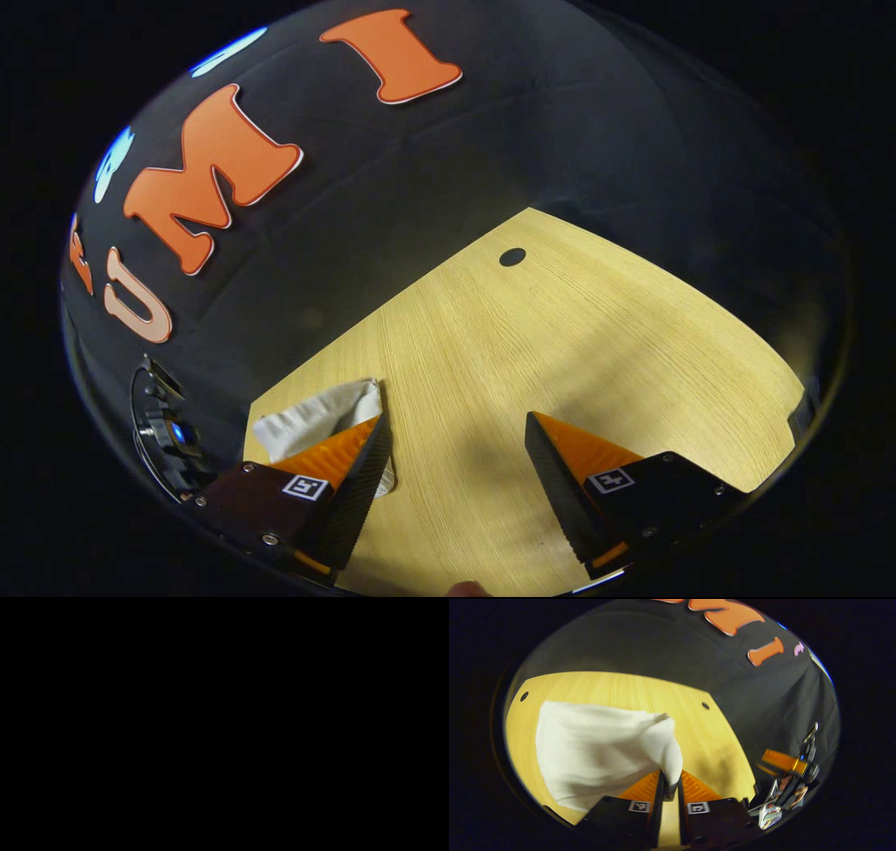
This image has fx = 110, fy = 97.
What margin of depth does the pale wooden tabletop at (693, 714) have over the white trousers at (596, 749) (cm)? Number only.
26.0
Judging from the image, how far is the pale wooden tabletop at (693, 714) from the white trousers at (596, 749) (cm)? Number only.
35.7
I want the one farther from the camera, the spot at pixel (665, 651) or the spot at pixel (683, 701).
spot at pixel (683, 701)
From this vantage point, how far off is the spot at pixel (662, 642) (cm)? Number only.
27.2
farther from camera: the spot at pixel (740, 706) or the spot at pixel (599, 669)?
spot at pixel (740, 706)
Camera-to-spot at pixel (608, 772) range (cm)? Number only.
14.8
In this picture, how far from the camera is the spot at pixel (716, 656) (cm)? Number only.
33.0
how far the spot at pixel (608, 772) from the spot at pixel (716, 656)
Use cm. Number only.
51.7
